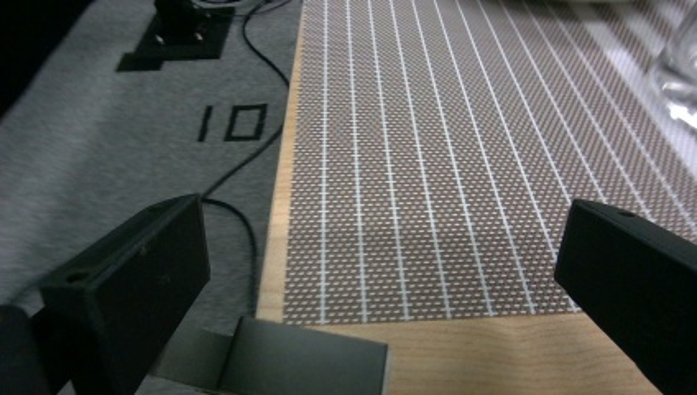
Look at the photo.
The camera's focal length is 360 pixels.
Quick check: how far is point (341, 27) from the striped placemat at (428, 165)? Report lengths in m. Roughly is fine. 0.10 m.
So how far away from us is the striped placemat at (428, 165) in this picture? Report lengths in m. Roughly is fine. 0.14 m.
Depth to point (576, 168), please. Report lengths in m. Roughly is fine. 0.14 m.
